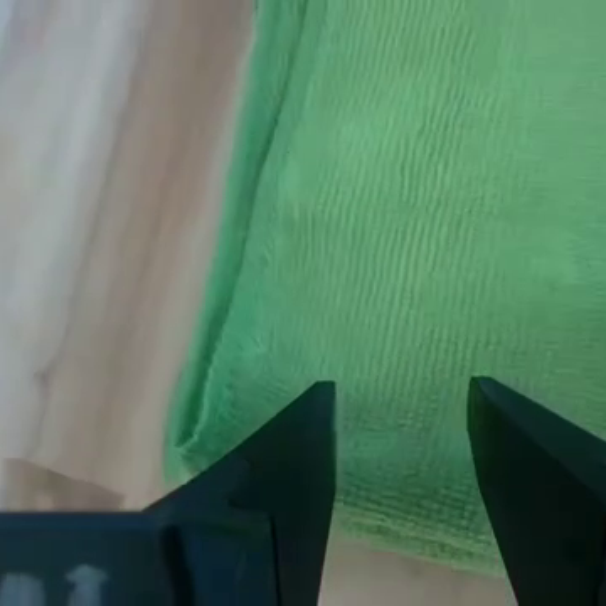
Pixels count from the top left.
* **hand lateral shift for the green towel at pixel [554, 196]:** Right: 4 centimetres
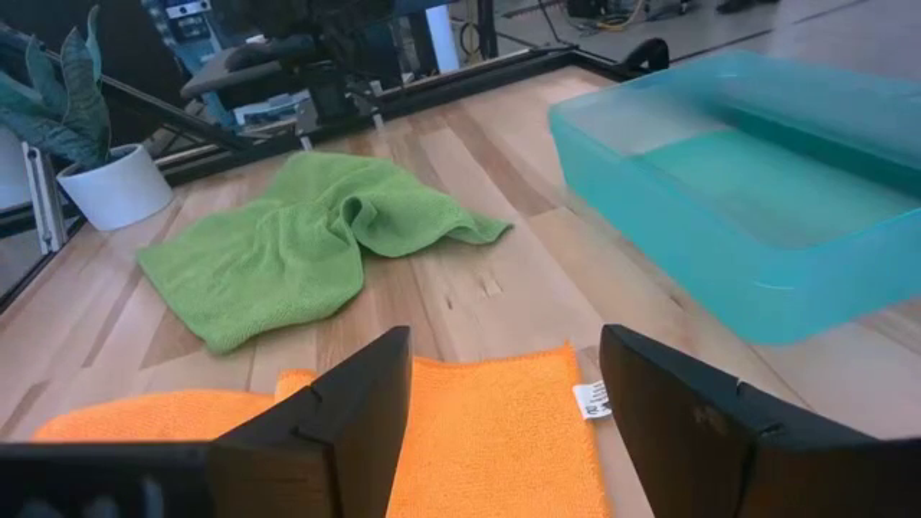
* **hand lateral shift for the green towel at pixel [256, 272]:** Left: 19 centimetres
